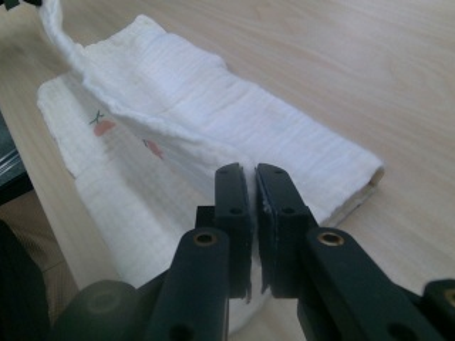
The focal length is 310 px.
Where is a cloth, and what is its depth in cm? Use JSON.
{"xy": [134, 93], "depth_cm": 24.2}
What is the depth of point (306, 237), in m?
0.07
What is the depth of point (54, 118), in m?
0.26
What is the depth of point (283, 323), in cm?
14.1
